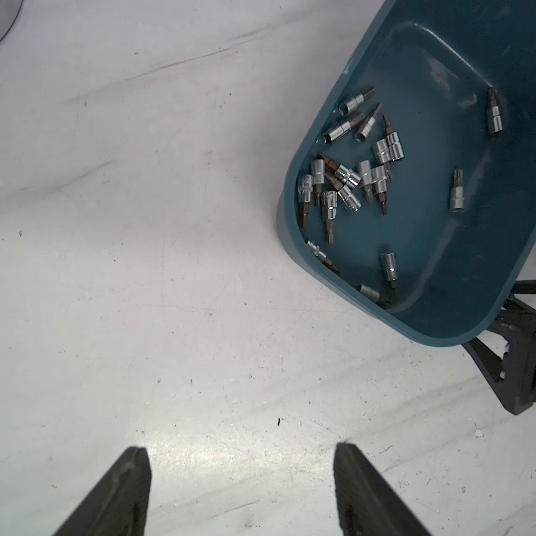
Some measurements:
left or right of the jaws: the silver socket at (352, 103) right
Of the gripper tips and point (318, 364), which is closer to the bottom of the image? the gripper tips
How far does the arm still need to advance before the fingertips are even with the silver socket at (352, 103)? 0.221 m
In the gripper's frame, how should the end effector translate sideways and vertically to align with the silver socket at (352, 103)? right 0.101 m, up 0.092 m
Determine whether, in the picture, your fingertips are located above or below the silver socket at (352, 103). below
